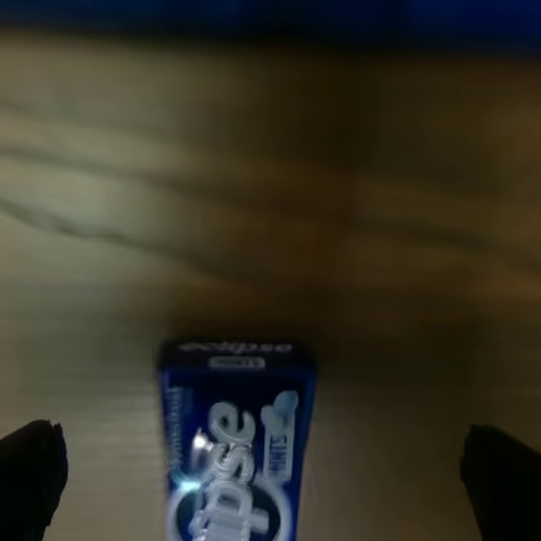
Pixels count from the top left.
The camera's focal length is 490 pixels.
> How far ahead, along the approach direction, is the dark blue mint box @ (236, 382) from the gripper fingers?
Around 1.1 in forward.
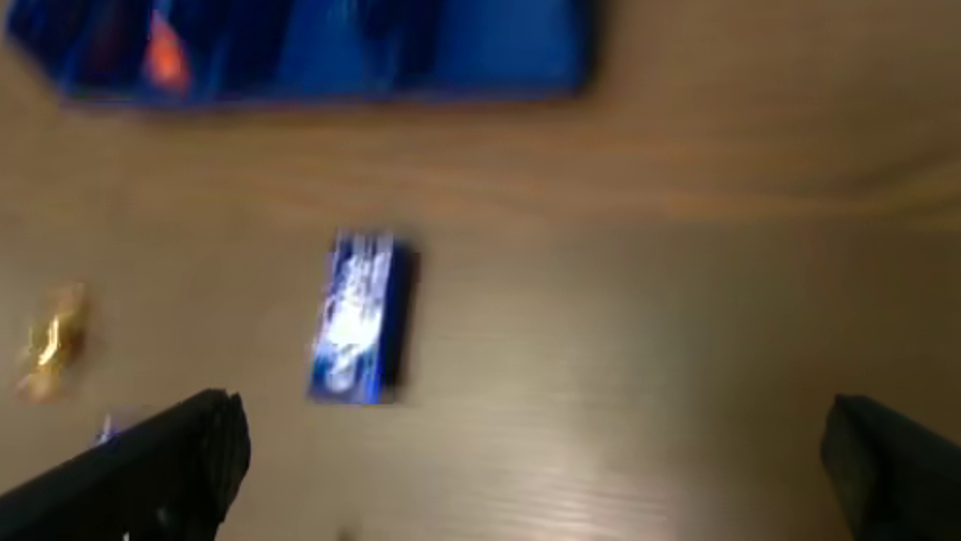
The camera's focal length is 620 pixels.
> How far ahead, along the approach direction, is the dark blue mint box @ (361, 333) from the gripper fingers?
Around 5.8 in forward.
